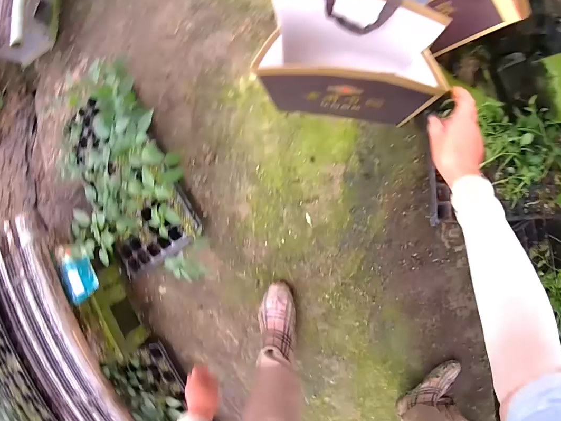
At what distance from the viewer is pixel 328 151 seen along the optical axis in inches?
30.67

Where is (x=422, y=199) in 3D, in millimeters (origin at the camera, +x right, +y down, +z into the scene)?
(358, -28, 768)

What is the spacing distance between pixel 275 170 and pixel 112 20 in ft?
2.512

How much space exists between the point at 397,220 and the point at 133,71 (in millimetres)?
870

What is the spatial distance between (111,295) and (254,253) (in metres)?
0.421

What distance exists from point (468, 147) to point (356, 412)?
87.1cm

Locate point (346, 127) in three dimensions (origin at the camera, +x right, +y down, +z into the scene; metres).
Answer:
(0.157, -0.203, 0.768)

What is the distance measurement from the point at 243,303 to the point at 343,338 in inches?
11.44

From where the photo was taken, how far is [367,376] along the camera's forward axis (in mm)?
849

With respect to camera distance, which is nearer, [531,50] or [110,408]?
[110,408]

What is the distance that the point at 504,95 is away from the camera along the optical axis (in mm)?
744

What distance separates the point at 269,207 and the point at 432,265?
0.456 metres

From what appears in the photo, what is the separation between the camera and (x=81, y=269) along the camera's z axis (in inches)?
27.79

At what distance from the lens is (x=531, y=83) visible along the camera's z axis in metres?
0.693

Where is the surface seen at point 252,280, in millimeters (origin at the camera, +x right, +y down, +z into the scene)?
(-76, 184, 850)

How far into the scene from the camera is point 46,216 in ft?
3.568

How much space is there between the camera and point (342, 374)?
851mm

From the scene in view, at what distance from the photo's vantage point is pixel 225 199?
2.739 feet

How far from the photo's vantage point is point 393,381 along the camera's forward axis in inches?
33.17
